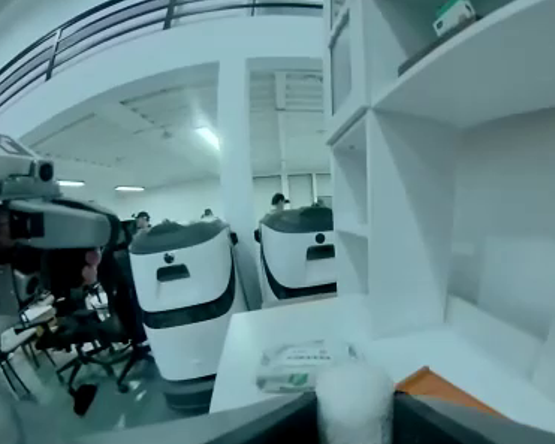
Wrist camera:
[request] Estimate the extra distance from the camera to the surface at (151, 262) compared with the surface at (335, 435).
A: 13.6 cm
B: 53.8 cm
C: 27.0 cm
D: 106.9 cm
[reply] D
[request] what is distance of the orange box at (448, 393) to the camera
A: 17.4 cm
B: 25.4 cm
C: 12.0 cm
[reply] A
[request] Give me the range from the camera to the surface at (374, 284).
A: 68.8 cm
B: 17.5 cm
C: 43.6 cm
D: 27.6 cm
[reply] C
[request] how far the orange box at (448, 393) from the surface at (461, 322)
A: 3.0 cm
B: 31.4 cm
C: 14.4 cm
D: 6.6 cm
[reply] B
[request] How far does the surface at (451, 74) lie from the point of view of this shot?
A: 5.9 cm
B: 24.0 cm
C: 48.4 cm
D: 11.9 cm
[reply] B
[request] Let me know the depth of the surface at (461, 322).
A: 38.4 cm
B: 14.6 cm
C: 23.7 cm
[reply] A
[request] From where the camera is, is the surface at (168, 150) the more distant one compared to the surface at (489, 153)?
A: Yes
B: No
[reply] A
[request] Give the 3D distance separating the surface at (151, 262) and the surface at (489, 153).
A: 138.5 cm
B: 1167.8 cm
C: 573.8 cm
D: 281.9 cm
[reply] A
